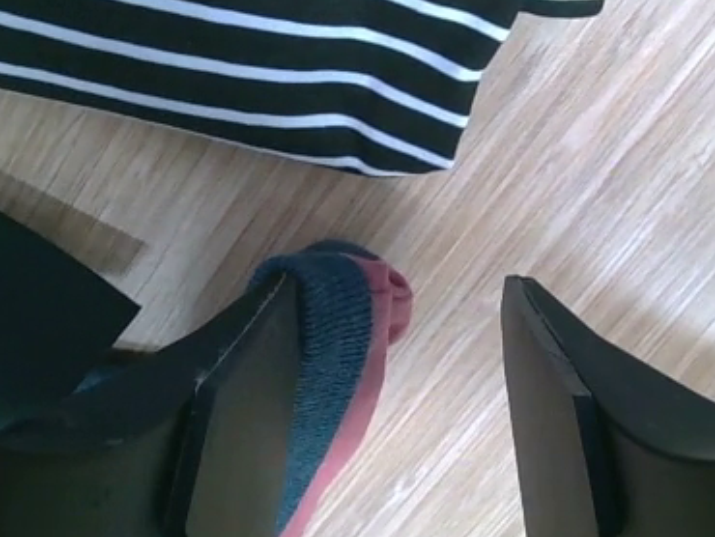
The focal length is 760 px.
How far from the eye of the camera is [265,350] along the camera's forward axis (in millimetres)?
117

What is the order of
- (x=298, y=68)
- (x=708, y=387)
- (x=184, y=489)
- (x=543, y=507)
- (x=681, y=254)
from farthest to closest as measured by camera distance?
(x=708, y=387), (x=681, y=254), (x=298, y=68), (x=543, y=507), (x=184, y=489)

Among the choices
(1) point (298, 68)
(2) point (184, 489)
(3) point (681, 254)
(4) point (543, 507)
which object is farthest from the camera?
(3) point (681, 254)

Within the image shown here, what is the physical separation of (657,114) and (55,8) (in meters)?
0.134

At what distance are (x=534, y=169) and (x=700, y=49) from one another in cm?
4.8

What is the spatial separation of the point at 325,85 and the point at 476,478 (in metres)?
0.136

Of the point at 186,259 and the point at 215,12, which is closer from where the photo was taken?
the point at 215,12

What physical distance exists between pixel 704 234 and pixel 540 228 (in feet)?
0.160

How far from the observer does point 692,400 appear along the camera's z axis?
85 mm

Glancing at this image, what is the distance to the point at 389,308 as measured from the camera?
16.8 centimetres

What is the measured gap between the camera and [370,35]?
5.43 inches

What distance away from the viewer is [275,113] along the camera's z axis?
0.460 feet

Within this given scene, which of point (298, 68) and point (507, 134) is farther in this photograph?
point (507, 134)

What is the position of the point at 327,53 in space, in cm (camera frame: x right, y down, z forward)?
(-0.5, -4.0, 13.7)

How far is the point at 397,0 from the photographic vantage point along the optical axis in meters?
0.132

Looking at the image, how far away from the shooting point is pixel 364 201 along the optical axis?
0.175 m

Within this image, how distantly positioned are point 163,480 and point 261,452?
0.141ft

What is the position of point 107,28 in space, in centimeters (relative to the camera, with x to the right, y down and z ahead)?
(-4.0, -3.9, 12.1)

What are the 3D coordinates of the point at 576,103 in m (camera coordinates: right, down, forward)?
(0.051, -0.039, 0.171)

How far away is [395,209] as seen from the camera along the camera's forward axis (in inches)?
6.97

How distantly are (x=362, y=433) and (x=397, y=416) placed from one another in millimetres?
39

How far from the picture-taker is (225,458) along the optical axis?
0.095m

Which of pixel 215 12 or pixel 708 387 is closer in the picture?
pixel 215 12
